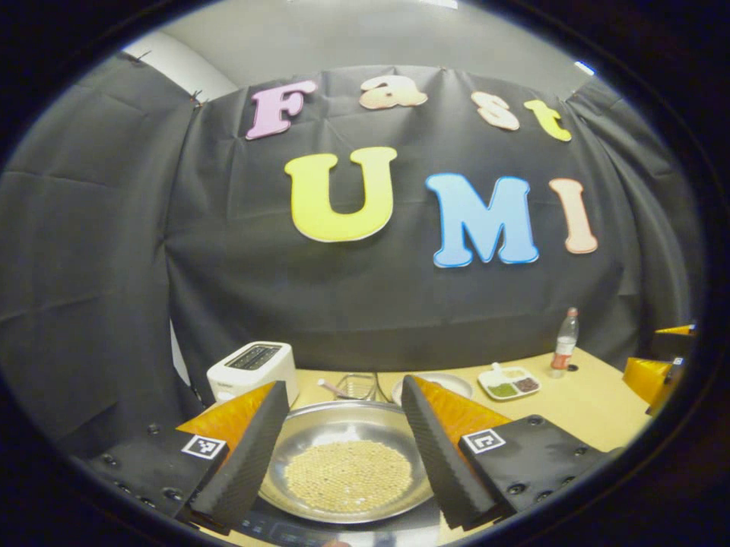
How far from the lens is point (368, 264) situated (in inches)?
28.17

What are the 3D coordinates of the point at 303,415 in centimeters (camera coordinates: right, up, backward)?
(-9.4, -27.0, -33.0)

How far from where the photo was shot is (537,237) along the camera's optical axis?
0.68m

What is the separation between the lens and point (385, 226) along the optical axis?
0.71 m

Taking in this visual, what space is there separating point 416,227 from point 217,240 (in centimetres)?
65.5

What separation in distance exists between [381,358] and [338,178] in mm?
661

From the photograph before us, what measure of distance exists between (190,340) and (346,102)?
1239 mm

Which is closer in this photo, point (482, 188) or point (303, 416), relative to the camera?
point (303, 416)

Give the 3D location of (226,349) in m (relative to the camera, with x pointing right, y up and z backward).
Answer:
(-0.500, -0.320, -0.743)

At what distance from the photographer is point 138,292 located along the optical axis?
0.54 metres

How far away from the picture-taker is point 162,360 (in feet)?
1.87

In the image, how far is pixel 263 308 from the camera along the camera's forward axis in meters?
0.73

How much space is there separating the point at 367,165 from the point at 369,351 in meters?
0.66

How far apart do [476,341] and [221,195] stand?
3.418 feet

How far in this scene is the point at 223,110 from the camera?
0.77 m

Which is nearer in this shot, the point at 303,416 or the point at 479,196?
the point at 303,416

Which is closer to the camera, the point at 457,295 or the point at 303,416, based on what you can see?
the point at 303,416

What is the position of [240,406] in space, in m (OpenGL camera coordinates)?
(-0.063, -0.080, -0.097)

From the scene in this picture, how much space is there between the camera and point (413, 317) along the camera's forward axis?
0.72m

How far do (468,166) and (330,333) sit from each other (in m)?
0.78

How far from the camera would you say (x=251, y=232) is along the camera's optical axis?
2.348ft
